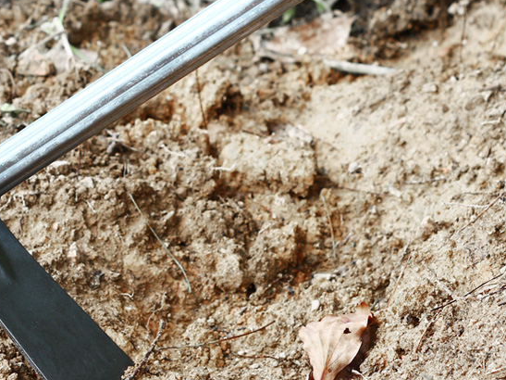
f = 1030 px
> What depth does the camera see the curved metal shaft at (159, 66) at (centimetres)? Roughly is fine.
Roughly 60 centimetres.
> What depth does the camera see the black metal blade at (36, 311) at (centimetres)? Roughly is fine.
Roughly 61 centimetres.
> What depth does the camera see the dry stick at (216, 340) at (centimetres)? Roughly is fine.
Roughly 64 centimetres.
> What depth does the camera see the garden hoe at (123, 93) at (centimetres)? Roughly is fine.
Roughly 60 centimetres.
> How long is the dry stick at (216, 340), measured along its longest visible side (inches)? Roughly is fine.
Roughly 3 inches.
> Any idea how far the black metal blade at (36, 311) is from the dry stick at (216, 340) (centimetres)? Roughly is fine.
Roughly 11 centimetres.
